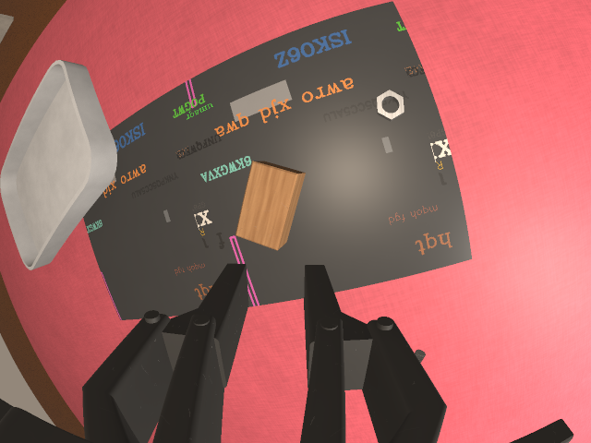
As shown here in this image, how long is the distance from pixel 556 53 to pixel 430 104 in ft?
0.461

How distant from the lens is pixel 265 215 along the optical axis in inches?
8.25

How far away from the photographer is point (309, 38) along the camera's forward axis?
0.659ft

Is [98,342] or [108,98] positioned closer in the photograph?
[108,98]

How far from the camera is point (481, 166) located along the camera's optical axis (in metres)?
0.188

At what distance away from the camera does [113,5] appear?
0.784 ft

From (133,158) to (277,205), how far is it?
17.3 cm

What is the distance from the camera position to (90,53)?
25.8 cm

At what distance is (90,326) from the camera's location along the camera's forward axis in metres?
0.345

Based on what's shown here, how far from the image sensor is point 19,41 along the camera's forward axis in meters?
1.164

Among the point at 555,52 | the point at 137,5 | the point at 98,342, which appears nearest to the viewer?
the point at 555,52

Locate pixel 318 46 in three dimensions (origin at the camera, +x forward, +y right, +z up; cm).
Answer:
(20.1, 1.8, 13.8)

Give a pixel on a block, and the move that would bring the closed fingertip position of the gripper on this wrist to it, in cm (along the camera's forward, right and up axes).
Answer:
[270, 204], offset (8.8, -1.0, 3.9)

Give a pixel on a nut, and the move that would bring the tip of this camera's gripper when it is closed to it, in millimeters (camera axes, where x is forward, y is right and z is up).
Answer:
(395,99), offset (70, 80, 115)

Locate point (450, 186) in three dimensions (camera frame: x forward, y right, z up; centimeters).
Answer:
(19.7, 11.6, 2.6)

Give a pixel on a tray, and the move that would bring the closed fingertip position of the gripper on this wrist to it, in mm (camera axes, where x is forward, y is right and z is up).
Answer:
(56, 162), offset (180, -317, 107)

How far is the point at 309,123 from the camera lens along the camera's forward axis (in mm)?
215

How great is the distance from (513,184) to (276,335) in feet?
0.803

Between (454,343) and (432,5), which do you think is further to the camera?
(454,343)

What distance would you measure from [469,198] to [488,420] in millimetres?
255
